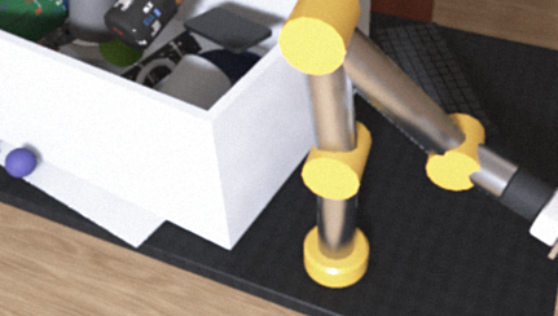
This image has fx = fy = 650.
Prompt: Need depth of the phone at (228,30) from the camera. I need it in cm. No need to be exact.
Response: 96 cm or so.

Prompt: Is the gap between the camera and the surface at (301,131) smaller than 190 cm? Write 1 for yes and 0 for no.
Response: 1

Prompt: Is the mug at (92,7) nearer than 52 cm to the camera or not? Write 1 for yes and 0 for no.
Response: 0

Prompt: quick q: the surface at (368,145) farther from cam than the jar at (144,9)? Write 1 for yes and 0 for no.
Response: 0

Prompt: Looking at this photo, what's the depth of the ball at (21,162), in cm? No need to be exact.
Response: It's roughly 93 cm from the lens.

